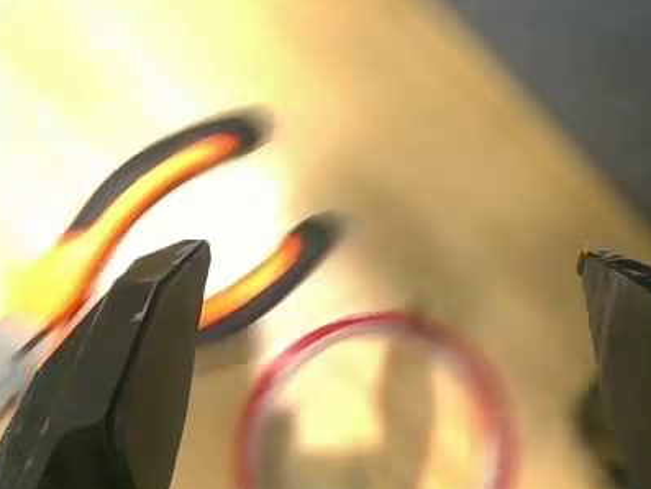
point (154,396) compared to point (99,235), nearer - Point (154,396)
sensor-to-point (412,33) distance - 23.3 cm
point (520,327) observed depth - 22.5 cm
point (105,148) depth from viewpoint - 20.4 cm
camera-to-point (604,158) distance - 22.7 cm
point (468,23) distance from viewpoint - 22.5 cm
